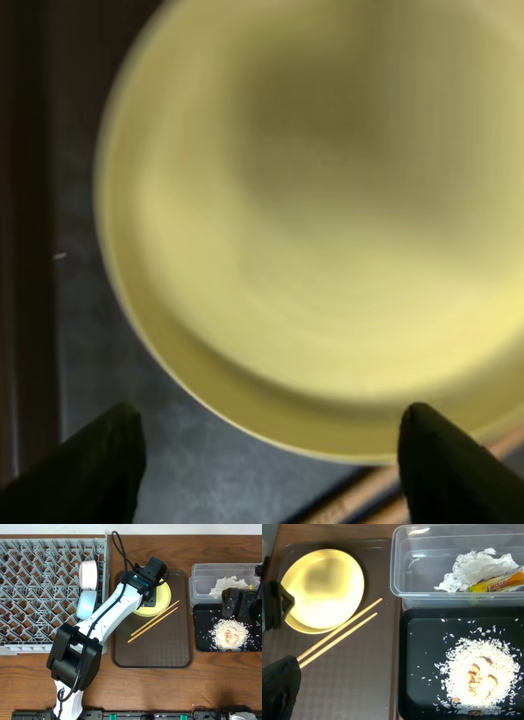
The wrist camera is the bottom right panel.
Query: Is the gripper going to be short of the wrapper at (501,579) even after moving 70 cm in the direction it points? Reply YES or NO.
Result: NO.
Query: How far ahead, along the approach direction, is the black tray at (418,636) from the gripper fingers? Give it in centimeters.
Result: Ignoring sideways offset, the black tray at (418,636) is ahead of the fingertips along the gripper's pointing direction by 28.6 cm.
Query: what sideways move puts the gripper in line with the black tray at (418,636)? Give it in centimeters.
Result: The off-center distance of the black tray at (418,636) from the gripper centerline is 1.7 cm to the right.
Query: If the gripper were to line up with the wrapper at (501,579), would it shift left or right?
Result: Relative to the gripper, the wrapper at (501,579) is on the right.
